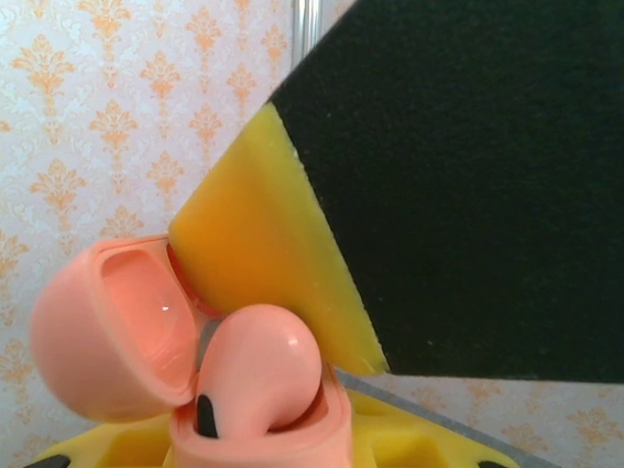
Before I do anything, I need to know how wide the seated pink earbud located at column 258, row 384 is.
Around 0.016 m across.
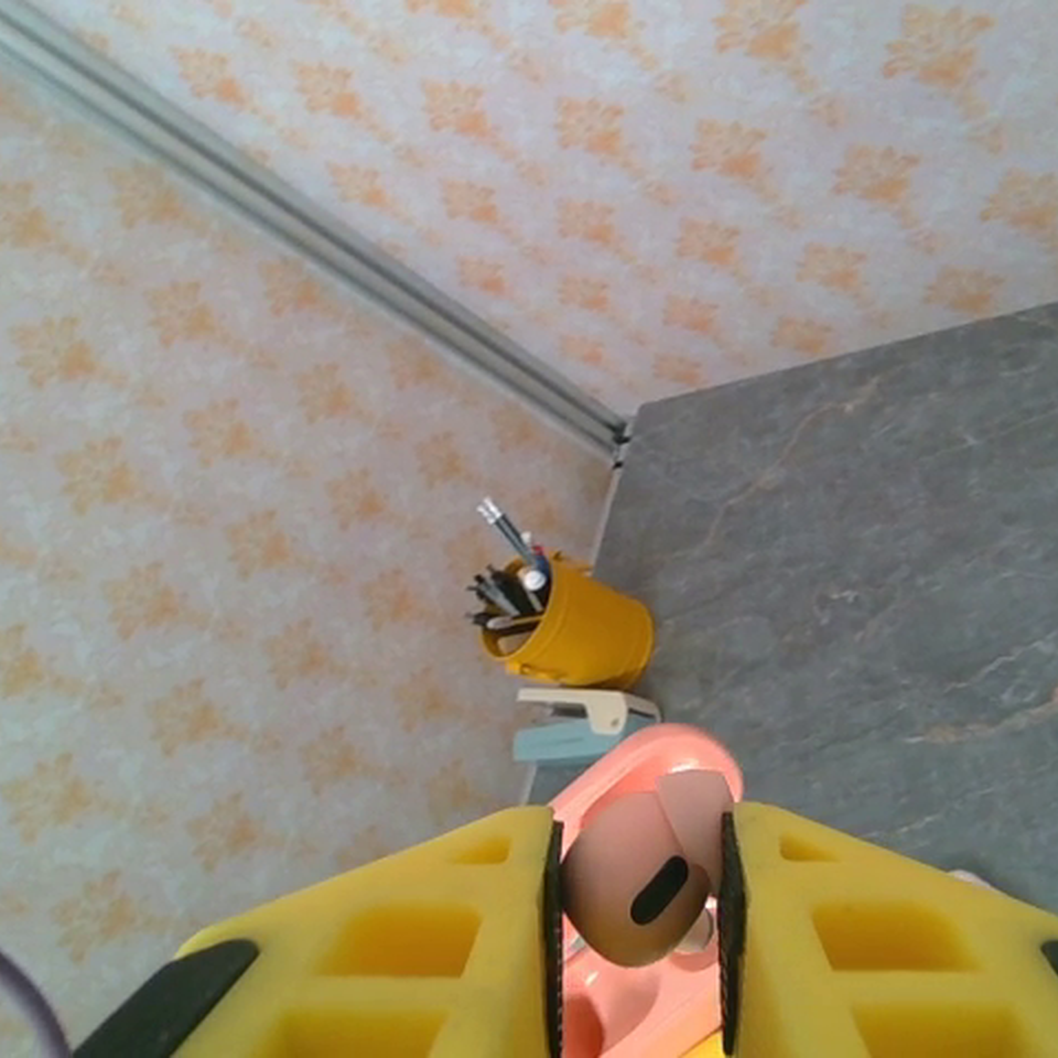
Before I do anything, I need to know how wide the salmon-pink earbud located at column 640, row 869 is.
Around 0.015 m across.
